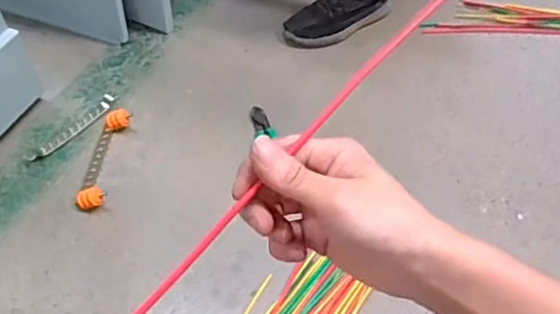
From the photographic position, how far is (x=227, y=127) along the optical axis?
1.171 metres

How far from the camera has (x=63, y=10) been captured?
48.42 inches

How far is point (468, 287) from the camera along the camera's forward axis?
0.313m

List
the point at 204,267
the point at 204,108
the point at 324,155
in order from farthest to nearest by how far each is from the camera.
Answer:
the point at 204,108, the point at 204,267, the point at 324,155

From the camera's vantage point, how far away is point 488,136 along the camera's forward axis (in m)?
1.136

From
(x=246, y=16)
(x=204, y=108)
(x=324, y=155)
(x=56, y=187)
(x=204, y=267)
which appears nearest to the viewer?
(x=324, y=155)

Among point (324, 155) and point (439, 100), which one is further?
point (439, 100)

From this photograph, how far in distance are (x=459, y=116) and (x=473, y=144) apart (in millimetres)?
83

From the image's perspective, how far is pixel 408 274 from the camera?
322mm

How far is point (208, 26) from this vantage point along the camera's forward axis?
1.334 meters

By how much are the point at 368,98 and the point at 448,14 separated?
0.311 metres

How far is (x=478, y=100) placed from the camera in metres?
1.204

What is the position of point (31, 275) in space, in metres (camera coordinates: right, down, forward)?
(-0.418, 0.199, 0.962)

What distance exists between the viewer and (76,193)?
106.8 cm

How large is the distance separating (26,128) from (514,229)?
0.958 meters

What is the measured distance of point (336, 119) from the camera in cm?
118.0

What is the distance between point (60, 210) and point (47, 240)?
6.3 centimetres

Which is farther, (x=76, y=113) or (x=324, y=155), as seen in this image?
(x=76, y=113)

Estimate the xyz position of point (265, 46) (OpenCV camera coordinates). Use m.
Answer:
(-0.033, -0.248, 1.284)

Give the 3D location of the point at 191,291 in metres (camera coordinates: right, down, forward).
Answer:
(-0.145, 0.222, 0.941)

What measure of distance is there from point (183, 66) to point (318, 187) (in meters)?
0.997

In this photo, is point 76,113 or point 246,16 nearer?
point 76,113

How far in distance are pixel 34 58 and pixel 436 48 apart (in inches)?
34.55
